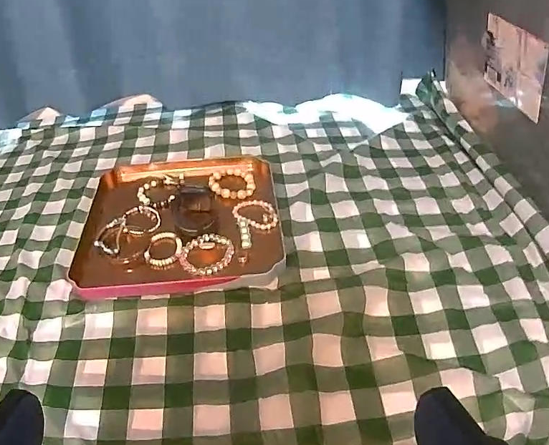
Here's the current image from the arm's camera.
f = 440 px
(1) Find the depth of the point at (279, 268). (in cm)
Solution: Roughly 48.2 cm.
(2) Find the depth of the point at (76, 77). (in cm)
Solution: Roughly 74.7 cm.
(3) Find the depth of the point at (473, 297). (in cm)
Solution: Roughly 45.4 cm.
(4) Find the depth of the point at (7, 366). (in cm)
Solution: Roughly 38.2 cm.
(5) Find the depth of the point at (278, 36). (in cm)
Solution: Roughly 71.1 cm.
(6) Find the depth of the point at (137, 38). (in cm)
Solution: Roughly 74.3 cm.
